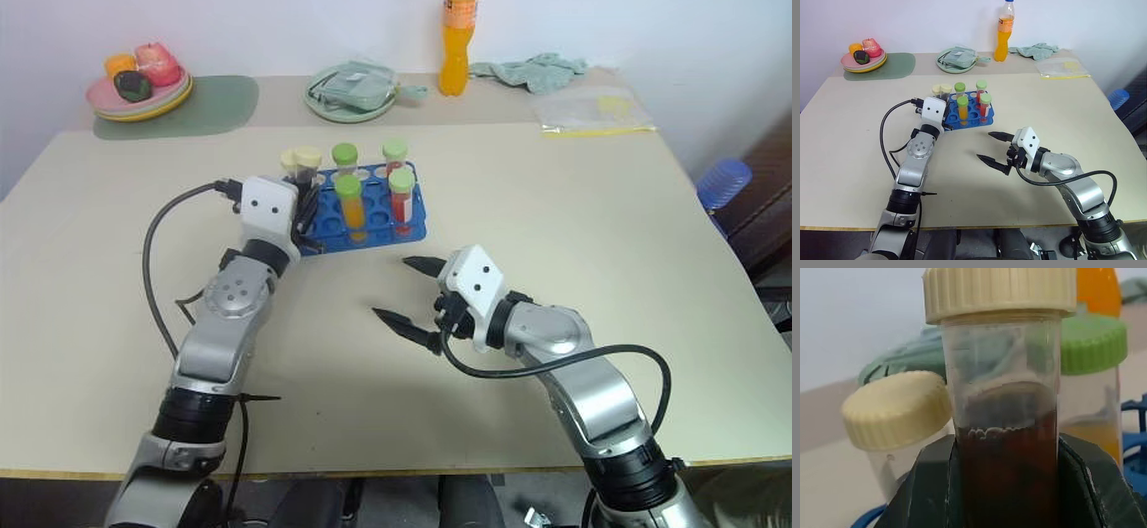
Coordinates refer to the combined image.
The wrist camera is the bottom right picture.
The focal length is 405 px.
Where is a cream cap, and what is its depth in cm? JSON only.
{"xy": [999, 283], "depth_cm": 7.1}
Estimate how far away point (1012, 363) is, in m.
0.078
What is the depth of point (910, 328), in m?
0.521
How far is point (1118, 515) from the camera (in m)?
0.065
